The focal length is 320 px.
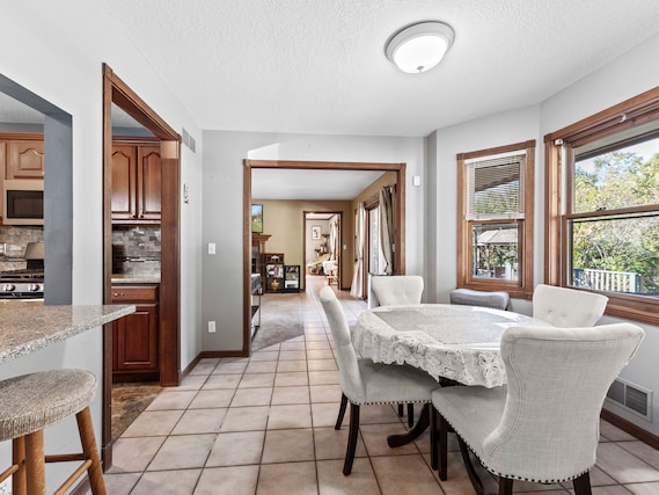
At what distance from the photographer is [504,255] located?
9.79 feet

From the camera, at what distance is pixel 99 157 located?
161 cm

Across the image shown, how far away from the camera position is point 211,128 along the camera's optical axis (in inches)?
127

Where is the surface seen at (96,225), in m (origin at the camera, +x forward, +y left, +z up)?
(1.58, 1.18, 0.11)

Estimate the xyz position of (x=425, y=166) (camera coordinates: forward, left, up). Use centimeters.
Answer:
(346, -105, 88)

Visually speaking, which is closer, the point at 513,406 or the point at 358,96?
the point at 513,406

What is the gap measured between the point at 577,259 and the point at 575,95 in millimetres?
1239

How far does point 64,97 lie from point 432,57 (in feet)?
6.19

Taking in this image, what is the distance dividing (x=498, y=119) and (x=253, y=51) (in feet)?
7.34

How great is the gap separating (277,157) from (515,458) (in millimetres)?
3034

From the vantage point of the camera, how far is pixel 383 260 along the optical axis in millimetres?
5121

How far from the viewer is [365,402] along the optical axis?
5.39 feet

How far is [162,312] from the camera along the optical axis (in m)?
2.61

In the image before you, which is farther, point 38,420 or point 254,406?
point 254,406

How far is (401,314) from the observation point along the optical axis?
2.06 m

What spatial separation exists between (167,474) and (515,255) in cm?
306

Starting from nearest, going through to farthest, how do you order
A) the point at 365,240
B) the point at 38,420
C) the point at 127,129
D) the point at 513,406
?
the point at 38,420 < the point at 513,406 < the point at 127,129 < the point at 365,240

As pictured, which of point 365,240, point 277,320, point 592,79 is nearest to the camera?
point 592,79

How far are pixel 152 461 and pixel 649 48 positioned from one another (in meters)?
3.70

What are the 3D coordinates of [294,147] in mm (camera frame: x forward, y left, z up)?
(3351, 369, 1058)

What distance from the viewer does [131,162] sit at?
111 inches

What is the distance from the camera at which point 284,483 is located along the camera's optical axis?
5.11ft

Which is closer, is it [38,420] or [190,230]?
[38,420]
